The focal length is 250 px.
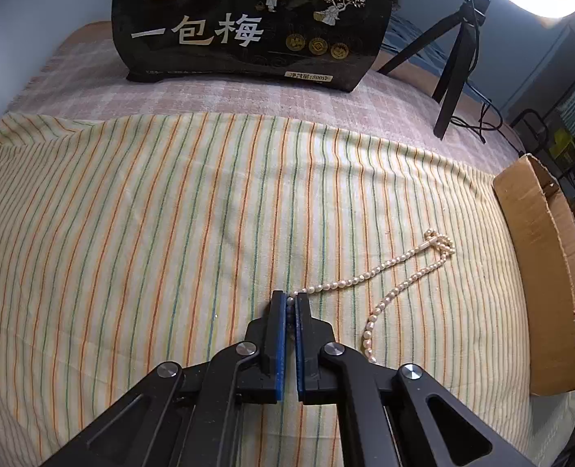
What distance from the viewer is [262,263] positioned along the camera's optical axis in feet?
0.408

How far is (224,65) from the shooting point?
17.7 centimetres

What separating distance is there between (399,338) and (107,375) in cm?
15.3

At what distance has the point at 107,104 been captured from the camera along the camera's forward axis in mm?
148

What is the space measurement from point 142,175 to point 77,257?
61 millimetres

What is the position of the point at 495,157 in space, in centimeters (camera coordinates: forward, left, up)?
(27.2, -31.8, 11.8)

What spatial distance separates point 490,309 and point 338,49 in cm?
25.5

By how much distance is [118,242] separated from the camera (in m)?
0.109

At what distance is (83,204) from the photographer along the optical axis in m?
0.110

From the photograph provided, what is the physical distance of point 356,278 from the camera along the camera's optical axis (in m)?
0.133

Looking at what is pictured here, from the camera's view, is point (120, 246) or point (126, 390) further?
point (120, 246)

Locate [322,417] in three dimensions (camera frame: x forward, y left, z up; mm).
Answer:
(97, -17, -89)

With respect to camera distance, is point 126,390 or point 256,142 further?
point 256,142

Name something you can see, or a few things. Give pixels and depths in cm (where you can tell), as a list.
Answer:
- striped cloth (124,243): 11.0 cm
- cardboard box (532,272)
- black bag (246,31): 15.4 cm
- pearl necklace (388,265)

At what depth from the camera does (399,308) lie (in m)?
0.131

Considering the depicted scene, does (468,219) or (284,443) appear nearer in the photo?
(284,443)

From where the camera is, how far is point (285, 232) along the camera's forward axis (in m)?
0.135

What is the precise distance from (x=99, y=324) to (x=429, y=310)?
0.185 metres
